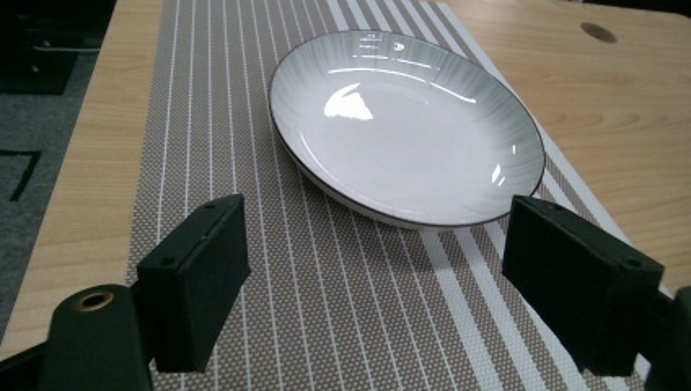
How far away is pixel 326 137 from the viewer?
0.775 feet

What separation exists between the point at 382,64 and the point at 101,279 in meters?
0.233

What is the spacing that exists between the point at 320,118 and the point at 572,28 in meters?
0.400

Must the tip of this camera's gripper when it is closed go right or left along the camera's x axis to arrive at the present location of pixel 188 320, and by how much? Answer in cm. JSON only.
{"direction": "left", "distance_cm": 3.9}

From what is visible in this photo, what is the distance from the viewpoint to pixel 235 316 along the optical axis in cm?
16.0

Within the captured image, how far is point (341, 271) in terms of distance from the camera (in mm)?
183

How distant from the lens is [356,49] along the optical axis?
270 millimetres

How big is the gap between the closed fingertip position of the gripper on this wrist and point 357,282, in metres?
0.078

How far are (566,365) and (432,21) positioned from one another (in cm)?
33.9

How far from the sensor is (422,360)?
0.163 meters

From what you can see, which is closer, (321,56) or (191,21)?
(321,56)

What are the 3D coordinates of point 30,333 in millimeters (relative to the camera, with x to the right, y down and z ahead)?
(-127, 56, 142)

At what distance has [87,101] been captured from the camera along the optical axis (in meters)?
0.218

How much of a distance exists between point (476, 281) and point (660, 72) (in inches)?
16.84

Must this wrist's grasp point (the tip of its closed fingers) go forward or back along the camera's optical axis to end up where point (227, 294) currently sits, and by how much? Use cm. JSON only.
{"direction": "back", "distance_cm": 3.1}

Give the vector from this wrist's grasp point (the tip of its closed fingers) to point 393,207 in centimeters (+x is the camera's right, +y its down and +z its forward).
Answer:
(1.9, 0.1, 9.8)

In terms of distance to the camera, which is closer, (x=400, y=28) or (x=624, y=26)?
(x=400, y=28)

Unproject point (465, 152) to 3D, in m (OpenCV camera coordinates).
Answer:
(0.089, -0.031, 0.257)

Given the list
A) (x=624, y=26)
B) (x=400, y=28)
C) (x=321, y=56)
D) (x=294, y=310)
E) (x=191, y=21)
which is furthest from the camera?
(x=624, y=26)

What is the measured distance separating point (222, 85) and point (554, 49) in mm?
368

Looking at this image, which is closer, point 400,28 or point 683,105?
point 400,28

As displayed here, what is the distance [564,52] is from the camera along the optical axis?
399 millimetres

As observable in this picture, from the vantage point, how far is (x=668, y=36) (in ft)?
1.624

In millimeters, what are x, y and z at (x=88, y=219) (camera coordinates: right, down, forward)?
(-127, 12, 174)

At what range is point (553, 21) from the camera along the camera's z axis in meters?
0.446

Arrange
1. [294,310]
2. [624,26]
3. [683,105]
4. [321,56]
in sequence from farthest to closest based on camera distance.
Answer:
[624,26]
[683,105]
[321,56]
[294,310]

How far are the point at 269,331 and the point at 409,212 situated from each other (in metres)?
0.103
